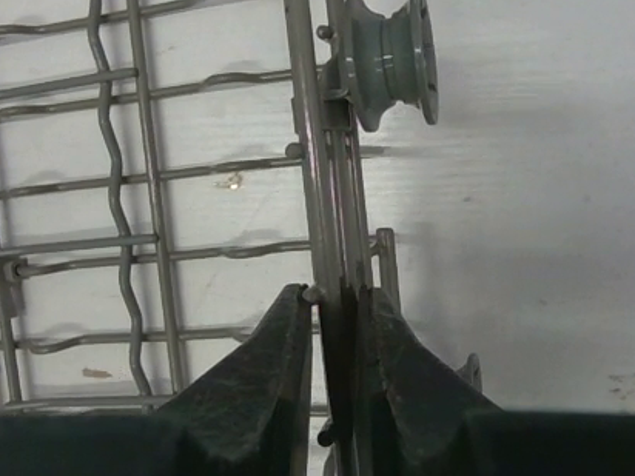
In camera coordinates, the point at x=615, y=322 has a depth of 20.3 cm.
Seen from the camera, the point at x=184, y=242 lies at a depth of 23.9 cm.
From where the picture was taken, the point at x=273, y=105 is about 22.4 cm away.
